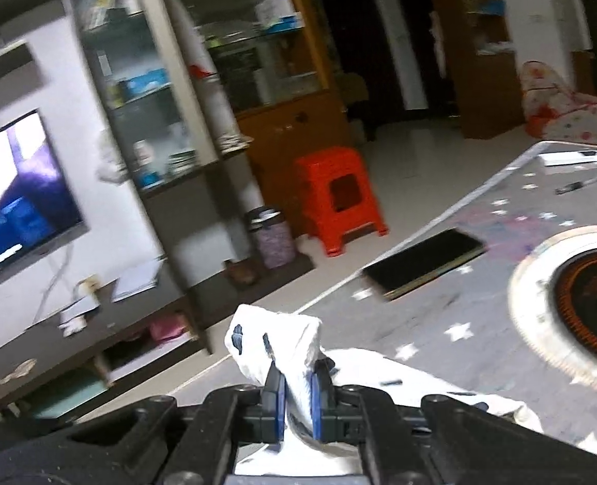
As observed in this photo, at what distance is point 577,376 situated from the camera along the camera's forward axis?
0.817 feet

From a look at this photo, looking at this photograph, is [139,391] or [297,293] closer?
[139,391]

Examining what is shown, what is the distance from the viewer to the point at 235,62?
6.769 ft

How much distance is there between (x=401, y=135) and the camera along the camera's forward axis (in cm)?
425.5

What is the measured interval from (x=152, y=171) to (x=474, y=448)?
169.5 centimetres

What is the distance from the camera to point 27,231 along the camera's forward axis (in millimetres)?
1547

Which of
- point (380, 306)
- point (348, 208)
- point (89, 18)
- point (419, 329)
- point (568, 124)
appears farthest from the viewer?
point (568, 124)

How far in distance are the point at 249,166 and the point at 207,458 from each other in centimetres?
204.7

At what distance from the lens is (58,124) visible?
155.1cm

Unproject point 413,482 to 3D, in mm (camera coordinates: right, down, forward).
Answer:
(19, 39, 53)

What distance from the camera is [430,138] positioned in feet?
12.463

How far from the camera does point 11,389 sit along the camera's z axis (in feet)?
3.799

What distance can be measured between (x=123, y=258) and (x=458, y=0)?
3.490 metres

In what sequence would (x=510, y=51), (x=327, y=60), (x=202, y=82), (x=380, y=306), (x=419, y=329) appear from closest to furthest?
(x=419, y=329) < (x=380, y=306) < (x=202, y=82) < (x=327, y=60) < (x=510, y=51)

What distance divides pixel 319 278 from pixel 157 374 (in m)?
0.890

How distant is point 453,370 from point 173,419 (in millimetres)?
294

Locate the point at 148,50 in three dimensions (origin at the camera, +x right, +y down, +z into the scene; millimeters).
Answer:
(-649, -855, 1451)

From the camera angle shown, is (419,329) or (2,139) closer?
(419,329)

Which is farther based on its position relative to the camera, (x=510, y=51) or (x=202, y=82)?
(x=510, y=51)

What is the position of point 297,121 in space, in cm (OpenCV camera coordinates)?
(-0.5, -71.2, 219.3)

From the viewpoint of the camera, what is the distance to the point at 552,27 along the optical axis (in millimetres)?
2777

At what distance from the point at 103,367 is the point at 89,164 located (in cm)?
97.7

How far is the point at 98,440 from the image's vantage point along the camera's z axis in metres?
0.064
